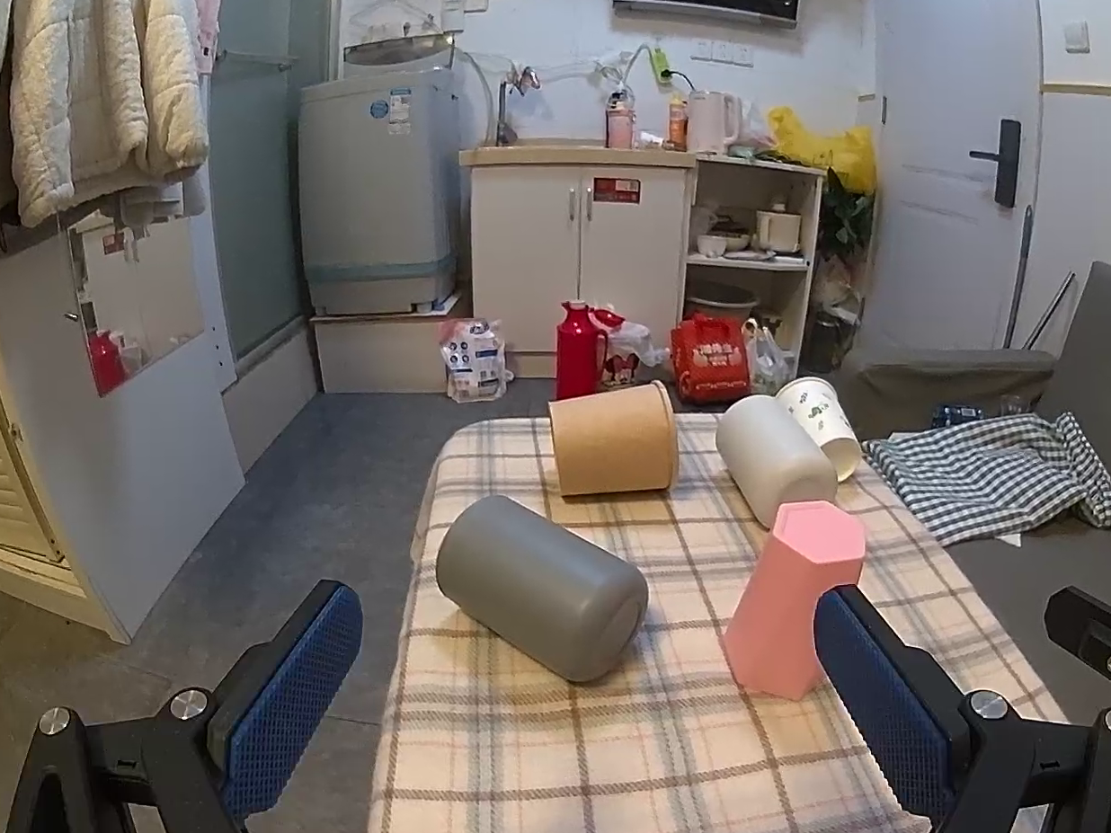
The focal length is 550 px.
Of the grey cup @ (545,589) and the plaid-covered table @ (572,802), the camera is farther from the grey cup.
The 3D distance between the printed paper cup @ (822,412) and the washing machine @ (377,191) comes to 156 cm.
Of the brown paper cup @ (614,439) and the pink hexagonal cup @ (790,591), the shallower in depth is the pink hexagonal cup.
